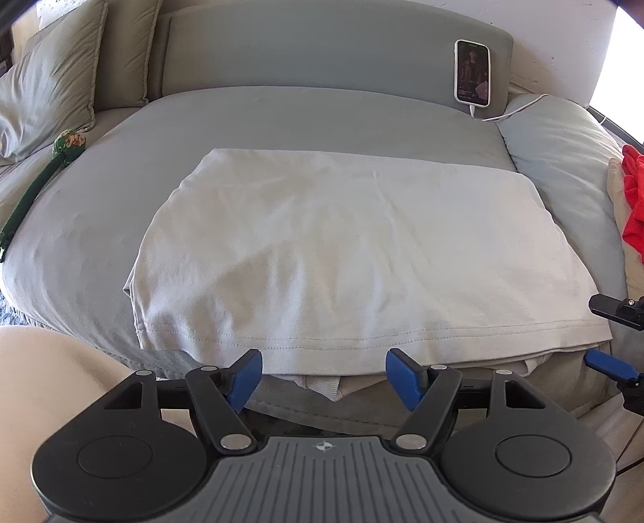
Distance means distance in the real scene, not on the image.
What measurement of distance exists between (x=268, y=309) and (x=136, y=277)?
0.336 ft

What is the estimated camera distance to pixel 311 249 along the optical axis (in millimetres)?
209

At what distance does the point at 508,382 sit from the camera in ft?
0.27

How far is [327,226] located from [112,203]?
0.24 metres

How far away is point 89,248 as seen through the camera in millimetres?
212

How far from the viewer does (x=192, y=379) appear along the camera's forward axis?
87mm

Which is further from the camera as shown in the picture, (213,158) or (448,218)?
(213,158)

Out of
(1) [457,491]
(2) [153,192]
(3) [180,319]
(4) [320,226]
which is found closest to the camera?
(1) [457,491]

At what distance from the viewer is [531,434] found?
53 mm

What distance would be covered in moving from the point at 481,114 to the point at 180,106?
61.3 cm

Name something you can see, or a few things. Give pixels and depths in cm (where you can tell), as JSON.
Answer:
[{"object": "grey sofa seat", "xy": [93, 217], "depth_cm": 23.9}, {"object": "phone", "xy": [472, 72], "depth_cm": 45.4}, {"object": "green toy", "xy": [36, 188]}, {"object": "white T-shirt", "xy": [322, 250], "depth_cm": 21.0}]

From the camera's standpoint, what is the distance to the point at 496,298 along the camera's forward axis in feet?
0.61

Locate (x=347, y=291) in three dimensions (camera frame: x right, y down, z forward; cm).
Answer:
(1.4, 0.5, 18.7)

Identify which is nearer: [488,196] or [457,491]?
[457,491]

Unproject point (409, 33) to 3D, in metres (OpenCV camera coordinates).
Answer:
(0.177, -0.527, 0.446)

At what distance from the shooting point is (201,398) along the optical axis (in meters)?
0.08

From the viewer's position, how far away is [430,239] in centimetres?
22.7

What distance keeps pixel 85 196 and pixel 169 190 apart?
0.13m
